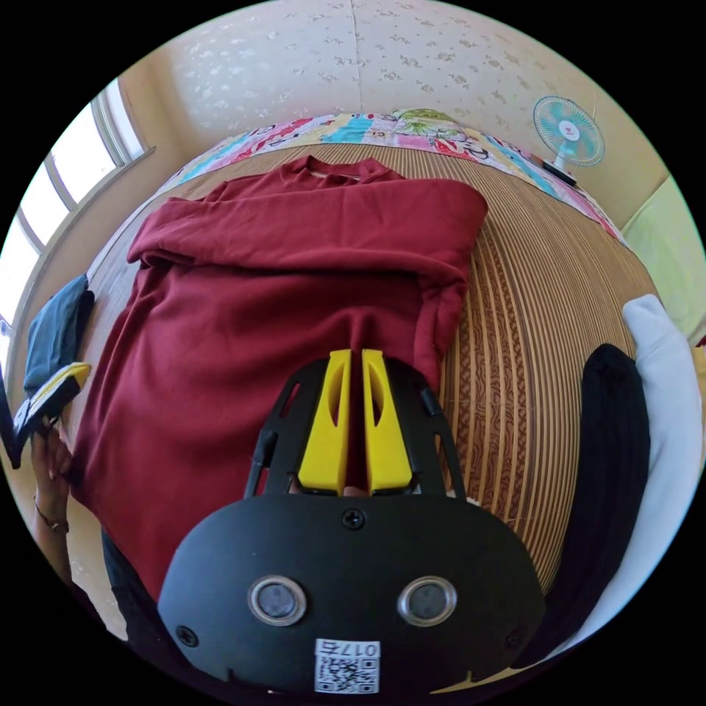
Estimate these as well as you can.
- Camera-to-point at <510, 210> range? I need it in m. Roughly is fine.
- ~0.23 m
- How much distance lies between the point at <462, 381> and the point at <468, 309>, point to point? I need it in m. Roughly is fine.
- ~0.07 m
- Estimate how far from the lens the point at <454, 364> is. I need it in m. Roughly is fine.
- ~0.14 m
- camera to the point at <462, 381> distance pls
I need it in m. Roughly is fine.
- ~0.14 m
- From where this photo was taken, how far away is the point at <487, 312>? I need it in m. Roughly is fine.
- ~0.16 m
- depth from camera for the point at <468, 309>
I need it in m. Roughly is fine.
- ~0.16 m
